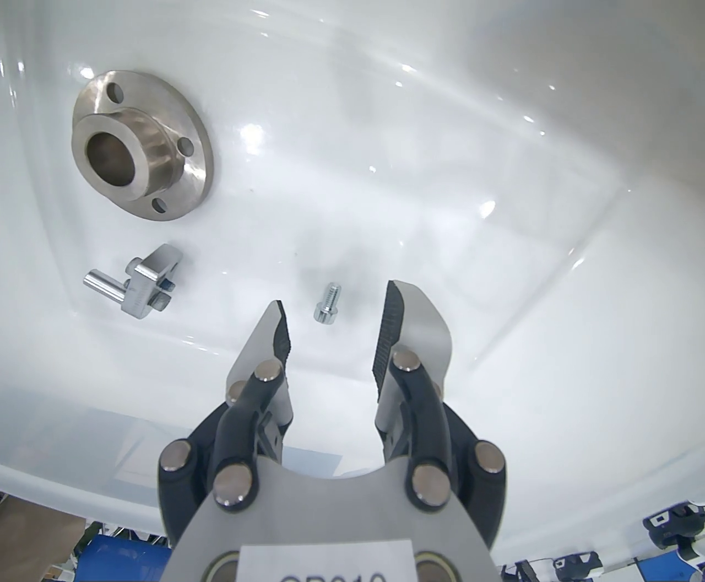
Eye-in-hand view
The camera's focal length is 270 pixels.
Q: Quick check: width of the round metal flange in centimetres? Roughly is fine. Say it as you would aloud.
A: Six centimetres.
Q: camera to the small silver bolt distance pls
Use centimetres. Roughly is fine. Say it as you would aloud.
A: Fifteen centimetres.
